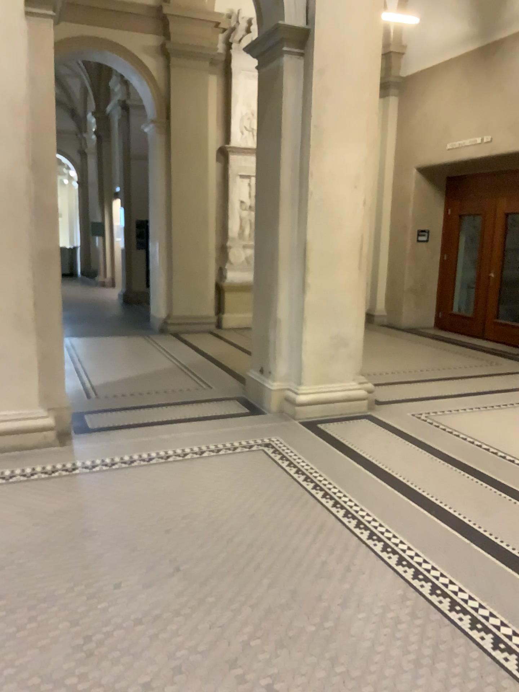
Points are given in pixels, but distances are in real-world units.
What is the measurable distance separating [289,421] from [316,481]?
3.82 ft

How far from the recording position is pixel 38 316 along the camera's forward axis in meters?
4.11

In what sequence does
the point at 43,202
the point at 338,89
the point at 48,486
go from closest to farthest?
the point at 48,486 < the point at 43,202 < the point at 338,89

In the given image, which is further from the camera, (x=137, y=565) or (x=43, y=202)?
(x=43, y=202)

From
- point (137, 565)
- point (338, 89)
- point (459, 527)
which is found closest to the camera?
point (137, 565)

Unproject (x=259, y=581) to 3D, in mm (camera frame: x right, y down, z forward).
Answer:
(5, 1083, 2594)

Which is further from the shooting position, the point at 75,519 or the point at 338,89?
the point at 338,89

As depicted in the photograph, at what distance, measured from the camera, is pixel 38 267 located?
4047 millimetres

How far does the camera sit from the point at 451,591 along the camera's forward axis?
8.35ft

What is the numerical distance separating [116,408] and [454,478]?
2.73 meters

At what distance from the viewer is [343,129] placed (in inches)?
191

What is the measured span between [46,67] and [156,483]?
2.89 meters

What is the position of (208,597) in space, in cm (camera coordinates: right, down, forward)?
(-21, 110, 247)

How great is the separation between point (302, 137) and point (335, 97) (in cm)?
46

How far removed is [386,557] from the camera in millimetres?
2809

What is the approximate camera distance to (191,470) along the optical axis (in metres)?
3.82

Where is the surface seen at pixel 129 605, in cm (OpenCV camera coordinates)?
(-53, 111, 242)

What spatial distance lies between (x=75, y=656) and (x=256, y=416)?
2920 millimetres

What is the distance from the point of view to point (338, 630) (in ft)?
7.52

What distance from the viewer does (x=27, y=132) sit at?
12.8ft

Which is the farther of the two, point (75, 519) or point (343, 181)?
point (343, 181)

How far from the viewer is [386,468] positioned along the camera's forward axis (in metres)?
3.89

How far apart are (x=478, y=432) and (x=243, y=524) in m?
2.34
